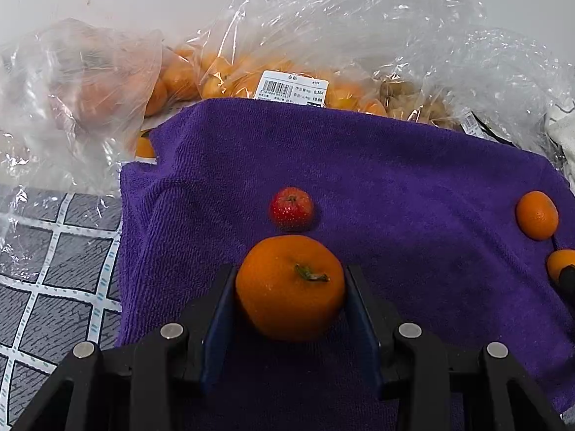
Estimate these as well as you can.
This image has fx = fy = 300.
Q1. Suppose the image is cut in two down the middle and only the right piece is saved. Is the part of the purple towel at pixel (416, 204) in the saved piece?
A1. yes

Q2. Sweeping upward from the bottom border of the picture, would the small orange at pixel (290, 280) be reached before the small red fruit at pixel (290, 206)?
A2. yes

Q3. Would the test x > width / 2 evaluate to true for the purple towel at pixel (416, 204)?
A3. yes

